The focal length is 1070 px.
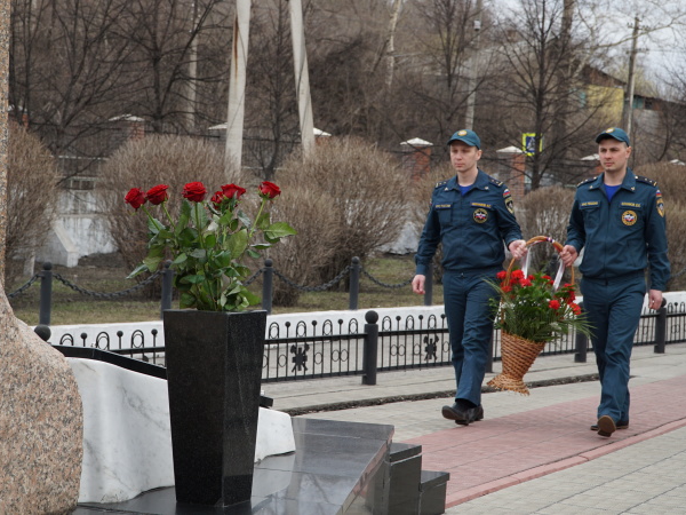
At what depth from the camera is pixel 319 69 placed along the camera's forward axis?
34.2m

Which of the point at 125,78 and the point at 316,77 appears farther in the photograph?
the point at 316,77

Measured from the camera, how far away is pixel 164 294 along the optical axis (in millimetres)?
11641

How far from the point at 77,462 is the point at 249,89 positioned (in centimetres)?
2685

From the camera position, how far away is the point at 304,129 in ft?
67.3

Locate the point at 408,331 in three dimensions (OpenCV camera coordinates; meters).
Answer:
(0.68, 0.76, 11.07)

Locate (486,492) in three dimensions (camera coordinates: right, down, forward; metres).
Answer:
(0.79, 1.29, 5.87)

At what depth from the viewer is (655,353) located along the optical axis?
14.4m

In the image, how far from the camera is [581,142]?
24.9 m

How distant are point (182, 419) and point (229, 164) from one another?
13902 mm

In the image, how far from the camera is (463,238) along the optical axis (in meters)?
7.72

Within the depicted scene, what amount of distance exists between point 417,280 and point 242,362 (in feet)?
13.7

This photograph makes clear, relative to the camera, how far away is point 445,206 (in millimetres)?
7850

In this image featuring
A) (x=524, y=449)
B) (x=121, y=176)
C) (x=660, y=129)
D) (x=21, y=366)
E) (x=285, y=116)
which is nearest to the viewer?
(x=21, y=366)

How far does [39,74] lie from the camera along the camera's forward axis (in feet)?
67.1

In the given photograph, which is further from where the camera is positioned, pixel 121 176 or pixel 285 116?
pixel 285 116

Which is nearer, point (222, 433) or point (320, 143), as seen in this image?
point (222, 433)

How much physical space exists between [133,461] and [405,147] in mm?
25275

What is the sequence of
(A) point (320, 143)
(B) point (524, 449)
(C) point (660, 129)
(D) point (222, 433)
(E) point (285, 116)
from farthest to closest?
(C) point (660, 129), (E) point (285, 116), (A) point (320, 143), (B) point (524, 449), (D) point (222, 433)

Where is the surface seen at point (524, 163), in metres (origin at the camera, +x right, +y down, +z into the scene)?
(4.69, -2.44, 27.79)

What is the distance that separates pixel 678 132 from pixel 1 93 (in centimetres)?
3568

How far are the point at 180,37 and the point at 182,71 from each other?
3.70 feet

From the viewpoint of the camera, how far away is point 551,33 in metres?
25.0
